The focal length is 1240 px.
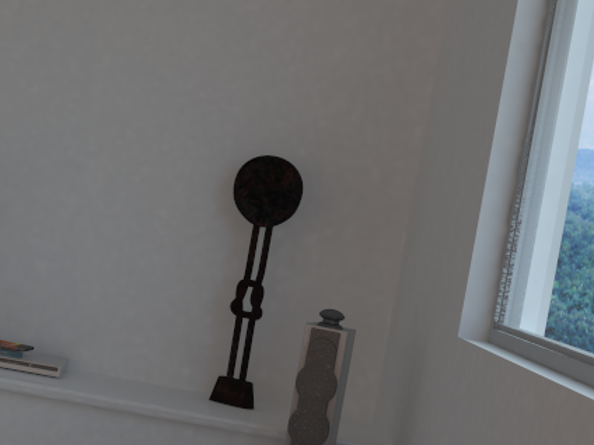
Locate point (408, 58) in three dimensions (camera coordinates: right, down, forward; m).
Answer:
(0.51, -0.76, 5.83)

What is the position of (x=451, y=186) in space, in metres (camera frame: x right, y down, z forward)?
(0.60, -0.14, 4.92)

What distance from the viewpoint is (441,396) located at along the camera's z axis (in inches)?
173

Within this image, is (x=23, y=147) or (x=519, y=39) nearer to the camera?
(x=519, y=39)

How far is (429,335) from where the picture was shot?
15.9 feet

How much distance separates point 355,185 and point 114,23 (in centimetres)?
135

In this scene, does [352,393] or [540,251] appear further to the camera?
[352,393]

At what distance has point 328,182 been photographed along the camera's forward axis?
580 cm

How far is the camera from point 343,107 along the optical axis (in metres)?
5.81

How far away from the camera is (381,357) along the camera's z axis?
5820 millimetres

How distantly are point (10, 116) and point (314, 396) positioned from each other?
2.01 m

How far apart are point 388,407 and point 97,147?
1.78 metres

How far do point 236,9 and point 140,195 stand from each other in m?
0.97

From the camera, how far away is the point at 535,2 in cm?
435

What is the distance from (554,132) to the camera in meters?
4.07

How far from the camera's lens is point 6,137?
5695mm

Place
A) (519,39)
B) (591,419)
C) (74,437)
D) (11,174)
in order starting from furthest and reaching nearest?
(11,174) → (74,437) → (519,39) → (591,419)

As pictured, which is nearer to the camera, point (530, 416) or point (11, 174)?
point (530, 416)

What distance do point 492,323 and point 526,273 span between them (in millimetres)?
282

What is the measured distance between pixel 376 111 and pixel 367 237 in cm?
59

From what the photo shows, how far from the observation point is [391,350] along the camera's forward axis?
222 inches

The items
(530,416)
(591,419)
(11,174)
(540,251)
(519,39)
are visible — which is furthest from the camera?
(11,174)

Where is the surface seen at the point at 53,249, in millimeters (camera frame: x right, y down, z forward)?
(-1131, 127, 5712)
